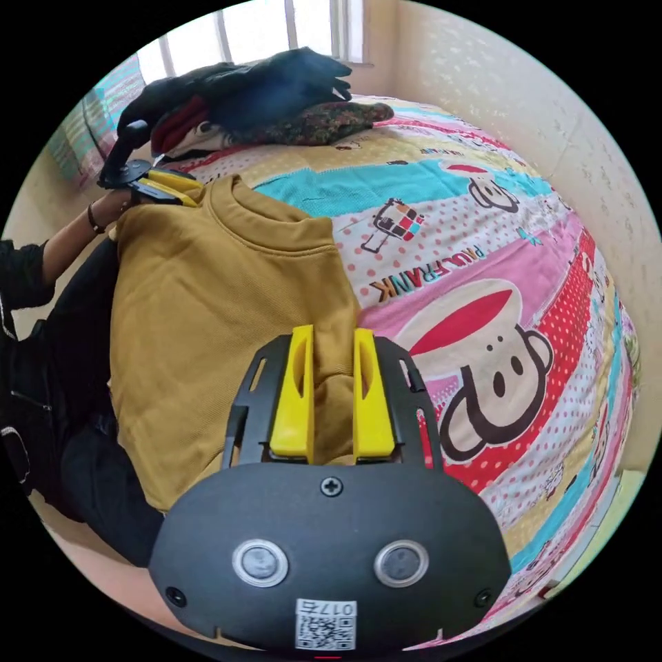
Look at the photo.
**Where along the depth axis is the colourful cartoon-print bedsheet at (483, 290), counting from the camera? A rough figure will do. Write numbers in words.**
Twenty-one centimetres

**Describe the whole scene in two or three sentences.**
A fisheye view shows a bed covered with a bright sheet printed with cartoon monkeys, dots and stripes. A mustard-coloured sweatshirt is spread out on it, with a black and yellow gripper in the foreground and another held by a person in dark clothes on the left. A pile of dark clothing lies at the back of the bed near a bright window.

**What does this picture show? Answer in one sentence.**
A mustard-coloured sweatshirt lies on a bed with a colourful cartoon-monkey sheet, with black and yellow grippers around it.

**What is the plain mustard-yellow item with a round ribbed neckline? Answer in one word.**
Sweatshirt

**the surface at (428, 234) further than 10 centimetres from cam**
Yes

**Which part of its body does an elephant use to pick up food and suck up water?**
An elephant uses its trunk.

